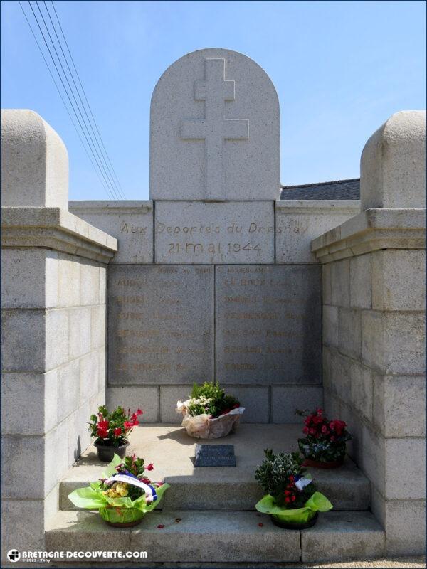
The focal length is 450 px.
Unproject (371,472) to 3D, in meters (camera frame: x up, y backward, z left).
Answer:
(-1.72, -4.14, -1.44)

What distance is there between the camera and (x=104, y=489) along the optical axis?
3.86 metres

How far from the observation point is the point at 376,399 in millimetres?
4008

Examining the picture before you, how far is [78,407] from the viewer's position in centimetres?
479

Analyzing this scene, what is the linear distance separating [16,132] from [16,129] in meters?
0.04

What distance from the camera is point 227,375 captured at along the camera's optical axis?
6.11 metres

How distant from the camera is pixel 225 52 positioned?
6336 millimetres

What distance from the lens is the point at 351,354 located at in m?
4.78

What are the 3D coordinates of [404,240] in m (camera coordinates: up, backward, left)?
(0.36, -3.79, -1.59)

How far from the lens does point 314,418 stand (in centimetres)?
478

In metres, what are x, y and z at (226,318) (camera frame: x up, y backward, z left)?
(-0.46, -6.13, -0.18)

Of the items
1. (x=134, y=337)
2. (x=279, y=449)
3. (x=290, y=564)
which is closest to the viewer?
(x=290, y=564)

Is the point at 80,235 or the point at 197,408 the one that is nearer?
the point at 80,235

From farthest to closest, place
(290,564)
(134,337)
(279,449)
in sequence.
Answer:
(134,337), (279,449), (290,564)

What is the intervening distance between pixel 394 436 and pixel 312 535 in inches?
41.7

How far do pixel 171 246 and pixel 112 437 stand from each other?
260 cm

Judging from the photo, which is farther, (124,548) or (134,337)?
(134,337)

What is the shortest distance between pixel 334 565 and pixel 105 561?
1.86 metres

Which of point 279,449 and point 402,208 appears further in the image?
point 279,449

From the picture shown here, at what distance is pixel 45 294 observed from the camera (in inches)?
149

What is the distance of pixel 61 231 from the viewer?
390cm

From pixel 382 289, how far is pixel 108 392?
12.7ft

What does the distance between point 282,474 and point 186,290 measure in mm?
2895
